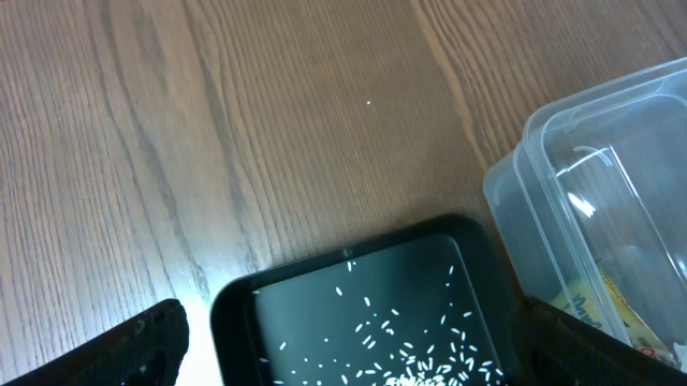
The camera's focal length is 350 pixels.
| farther from camera (pixel (331, 331) vs pixel (543, 35)) | pixel (543, 35) |
| pixel (284, 195) camera depth | 27.4 centimeters |
| camera depth of pixel (278, 56) | 29.7 centimeters |
| pixel (154, 271) distance from viewpoint | 26.4 centimeters |
| pixel (269, 236) camera depth | 26.9 centimeters |
| pixel (434, 350) camera depth | 25.2 centimeters |
